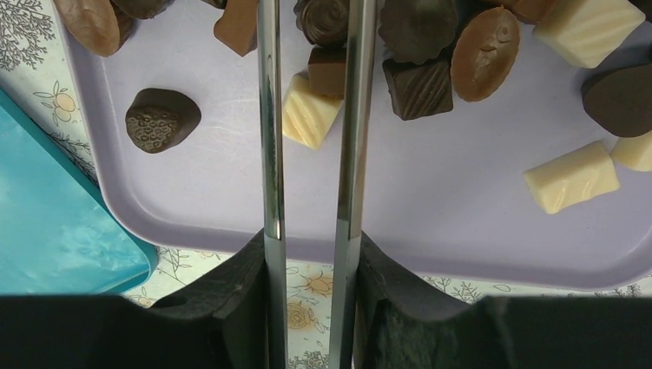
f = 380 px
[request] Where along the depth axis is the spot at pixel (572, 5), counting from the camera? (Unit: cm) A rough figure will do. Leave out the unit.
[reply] 14
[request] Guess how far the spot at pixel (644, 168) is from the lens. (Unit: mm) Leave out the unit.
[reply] 173
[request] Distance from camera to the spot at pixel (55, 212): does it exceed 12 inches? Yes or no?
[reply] no
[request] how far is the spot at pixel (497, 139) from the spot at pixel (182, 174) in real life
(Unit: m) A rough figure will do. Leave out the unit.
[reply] 0.16
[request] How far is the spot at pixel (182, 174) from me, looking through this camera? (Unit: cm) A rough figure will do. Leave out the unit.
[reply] 20
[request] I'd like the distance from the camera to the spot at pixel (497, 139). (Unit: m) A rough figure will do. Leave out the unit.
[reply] 0.18
